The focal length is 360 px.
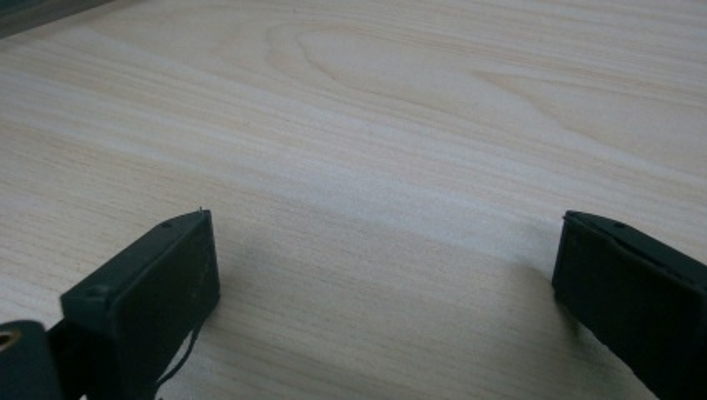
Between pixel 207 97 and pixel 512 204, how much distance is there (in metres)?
0.11

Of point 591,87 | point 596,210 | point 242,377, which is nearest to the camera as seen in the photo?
point 242,377

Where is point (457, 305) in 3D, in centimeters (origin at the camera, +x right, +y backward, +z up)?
(2.8, -9.8, -2.9)

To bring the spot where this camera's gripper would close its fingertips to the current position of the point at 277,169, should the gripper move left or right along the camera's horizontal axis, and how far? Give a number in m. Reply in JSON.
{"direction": "left", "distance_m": 0.033}

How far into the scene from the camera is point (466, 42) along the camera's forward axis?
5.69 inches

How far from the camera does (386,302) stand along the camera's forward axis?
0.10m

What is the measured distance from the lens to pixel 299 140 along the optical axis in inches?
4.85

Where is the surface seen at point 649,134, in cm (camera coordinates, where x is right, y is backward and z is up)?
(10.2, -12.3, 2.2)

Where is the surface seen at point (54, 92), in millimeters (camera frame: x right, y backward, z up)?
(-111, -134, 40)

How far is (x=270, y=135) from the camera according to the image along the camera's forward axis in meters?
0.12

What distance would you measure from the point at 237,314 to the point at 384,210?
51 millimetres

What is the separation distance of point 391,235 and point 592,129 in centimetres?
8.2

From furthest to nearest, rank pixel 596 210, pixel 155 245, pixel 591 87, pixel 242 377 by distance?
pixel 591 87 → pixel 596 210 → pixel 242 377 → pixel 155 245

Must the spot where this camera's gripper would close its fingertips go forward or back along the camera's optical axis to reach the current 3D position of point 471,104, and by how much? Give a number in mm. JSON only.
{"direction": "forward", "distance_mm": 18}

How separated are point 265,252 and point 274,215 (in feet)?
0.04

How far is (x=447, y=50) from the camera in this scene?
0.14m

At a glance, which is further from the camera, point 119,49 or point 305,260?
point 119,49

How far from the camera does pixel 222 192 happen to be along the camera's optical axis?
114 mm

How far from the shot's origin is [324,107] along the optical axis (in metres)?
0.13

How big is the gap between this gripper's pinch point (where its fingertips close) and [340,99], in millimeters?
49

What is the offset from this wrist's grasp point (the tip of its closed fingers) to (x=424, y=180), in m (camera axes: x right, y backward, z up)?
(0.014, -0.003, 0.013)

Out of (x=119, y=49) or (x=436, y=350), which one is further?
(x=119, y=49)

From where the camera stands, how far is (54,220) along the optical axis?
4.35 inches

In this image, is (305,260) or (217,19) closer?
(305,260)

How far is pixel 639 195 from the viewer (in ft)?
0.37

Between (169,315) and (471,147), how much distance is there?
100mm
